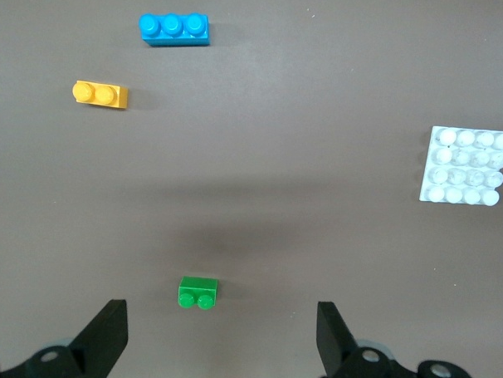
Question: Should a stitched panorama frame go on the right or left edge to reveal more space on the yellow block @ (x=93, y=93)'s side of the gripper?
Answer: left

Question: If x-coordinates increased from the right edge toward the left edge, would the yellow block @ (x=93, y=93) have a higher x-coordinate than the green brick @ (x=197, y=291)?
Answer: yes

Question: Is the gripper's right side, from the camera's view, the side facing the green brick @ (x=197, y=291)?
Answer: no

